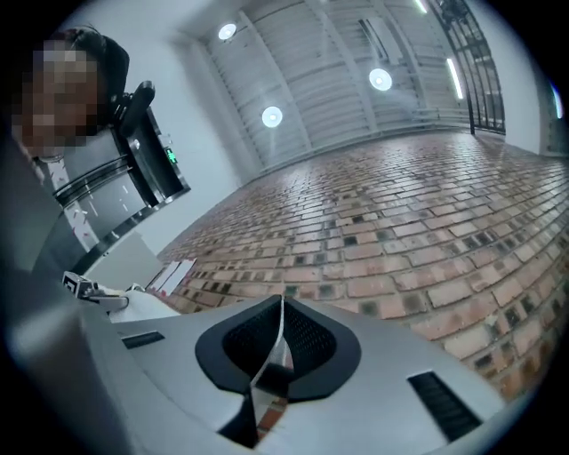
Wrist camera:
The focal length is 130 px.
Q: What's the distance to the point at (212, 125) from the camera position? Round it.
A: 285 centimetres
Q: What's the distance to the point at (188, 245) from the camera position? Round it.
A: 113 centimetres
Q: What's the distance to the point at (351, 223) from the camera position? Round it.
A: 50 centimetres
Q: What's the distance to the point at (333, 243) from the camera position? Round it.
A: 45 centimetres
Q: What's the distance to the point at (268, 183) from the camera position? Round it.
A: 208 centimetres
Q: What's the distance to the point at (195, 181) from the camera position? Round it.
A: 233 centimetres
